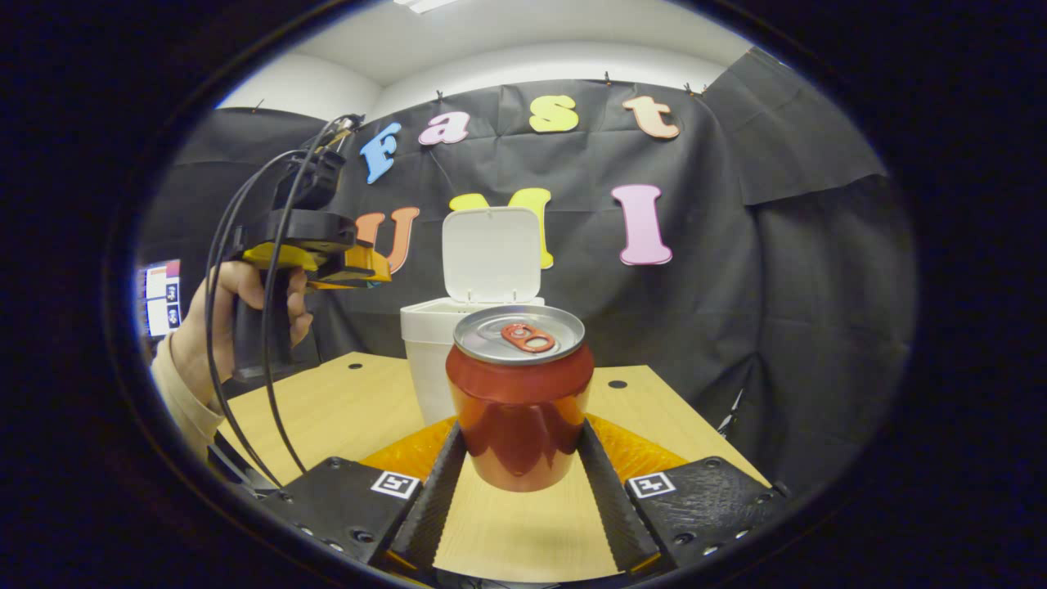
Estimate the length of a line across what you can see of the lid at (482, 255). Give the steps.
Physical size ≈ 19.3 cm
Edge pixels: (442, 255), (540, 255)
Size in the image = 540 - 442 = 98 px
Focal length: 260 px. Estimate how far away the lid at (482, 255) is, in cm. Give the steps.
Depth = focal length * physical size / size in the image = 260 * 19.3 / 98 = 51.2 cm
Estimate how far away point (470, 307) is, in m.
0.488
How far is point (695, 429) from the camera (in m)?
0.390
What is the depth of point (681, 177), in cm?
66.6
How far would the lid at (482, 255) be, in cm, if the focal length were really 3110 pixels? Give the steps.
Depth = focal length * physical size / size in the image = 3110 * 19.3 / 98 = 612.5 cm
